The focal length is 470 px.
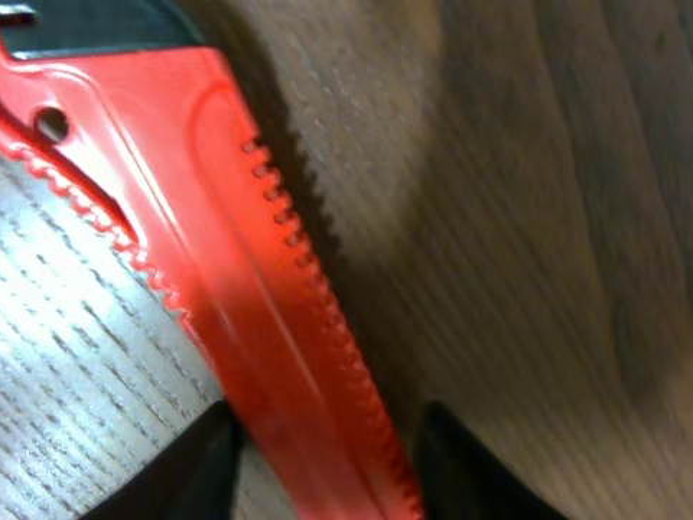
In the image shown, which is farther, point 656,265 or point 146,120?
point 656,265

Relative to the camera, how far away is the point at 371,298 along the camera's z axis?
3.75 inches

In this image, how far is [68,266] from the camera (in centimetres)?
8.5

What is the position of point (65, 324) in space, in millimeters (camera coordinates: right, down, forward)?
(-54, 12, 87)

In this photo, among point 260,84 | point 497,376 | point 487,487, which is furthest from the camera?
point 497,376

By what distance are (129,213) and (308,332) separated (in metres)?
0.035

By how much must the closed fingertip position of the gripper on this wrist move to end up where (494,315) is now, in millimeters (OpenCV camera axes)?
(37, -22, 5)

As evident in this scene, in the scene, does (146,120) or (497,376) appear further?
(497,376)

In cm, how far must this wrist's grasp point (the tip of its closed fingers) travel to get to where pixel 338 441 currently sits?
0.8

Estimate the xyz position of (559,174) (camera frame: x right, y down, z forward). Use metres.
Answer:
(0.042, -0.017, 0.095)

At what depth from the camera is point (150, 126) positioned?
0.067 m

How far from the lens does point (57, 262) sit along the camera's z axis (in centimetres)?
8.5

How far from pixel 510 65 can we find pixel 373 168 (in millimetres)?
32

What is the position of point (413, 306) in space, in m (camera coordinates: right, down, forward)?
(0.014, 0.010, 0.097)

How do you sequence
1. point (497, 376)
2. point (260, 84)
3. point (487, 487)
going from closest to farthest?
point (487, 487) < point (260, 84) < point (497, 376)

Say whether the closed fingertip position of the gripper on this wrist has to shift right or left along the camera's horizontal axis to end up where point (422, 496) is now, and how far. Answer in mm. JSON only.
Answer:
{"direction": "right", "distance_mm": 21}

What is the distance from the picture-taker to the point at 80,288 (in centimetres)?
8.6

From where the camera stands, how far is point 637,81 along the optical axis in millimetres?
93

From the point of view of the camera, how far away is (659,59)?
93 millimetres

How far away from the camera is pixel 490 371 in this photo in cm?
10.3

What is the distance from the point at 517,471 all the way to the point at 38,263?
4.39 inches

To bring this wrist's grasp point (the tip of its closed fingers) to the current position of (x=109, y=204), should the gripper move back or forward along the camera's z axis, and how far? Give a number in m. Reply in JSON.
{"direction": "back", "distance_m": 0.023}

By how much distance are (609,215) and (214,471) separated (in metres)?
0.090

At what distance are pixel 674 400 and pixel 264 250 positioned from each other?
0.335ft

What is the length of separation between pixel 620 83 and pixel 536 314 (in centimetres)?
4.8

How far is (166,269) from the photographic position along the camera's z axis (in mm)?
74

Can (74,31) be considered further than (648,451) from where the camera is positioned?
No
